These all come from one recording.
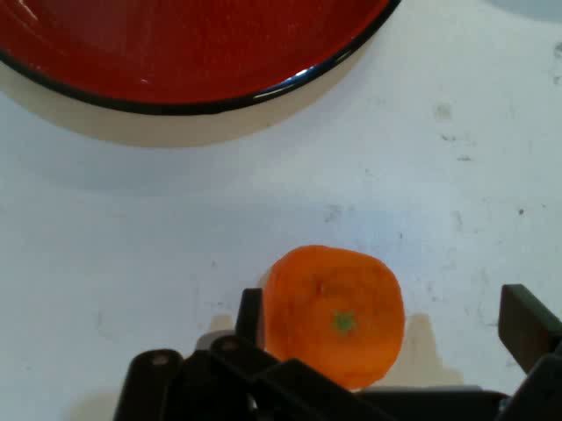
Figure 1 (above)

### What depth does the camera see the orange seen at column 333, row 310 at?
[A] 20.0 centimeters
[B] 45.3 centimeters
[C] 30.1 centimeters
[A]

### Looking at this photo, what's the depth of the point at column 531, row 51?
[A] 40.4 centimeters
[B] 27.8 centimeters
[B]

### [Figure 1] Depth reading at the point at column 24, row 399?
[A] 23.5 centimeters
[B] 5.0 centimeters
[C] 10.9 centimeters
[A]

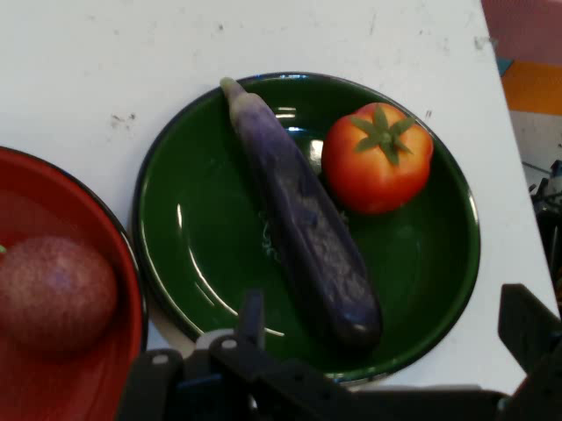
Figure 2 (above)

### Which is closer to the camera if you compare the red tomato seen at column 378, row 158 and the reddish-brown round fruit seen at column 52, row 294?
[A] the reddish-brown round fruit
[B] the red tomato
[A]

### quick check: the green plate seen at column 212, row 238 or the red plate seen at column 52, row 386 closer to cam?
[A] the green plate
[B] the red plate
[B]

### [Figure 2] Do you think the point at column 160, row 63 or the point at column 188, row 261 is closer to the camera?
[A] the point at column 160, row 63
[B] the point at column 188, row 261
[B]

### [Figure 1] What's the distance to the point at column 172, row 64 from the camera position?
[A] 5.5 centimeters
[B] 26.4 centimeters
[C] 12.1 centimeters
[B]

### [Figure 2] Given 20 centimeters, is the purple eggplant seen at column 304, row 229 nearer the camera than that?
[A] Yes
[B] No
[B]

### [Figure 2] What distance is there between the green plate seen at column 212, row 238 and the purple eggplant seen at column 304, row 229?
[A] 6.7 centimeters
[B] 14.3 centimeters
[A]

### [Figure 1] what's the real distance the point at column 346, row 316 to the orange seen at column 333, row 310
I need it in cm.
0.5 centimeters

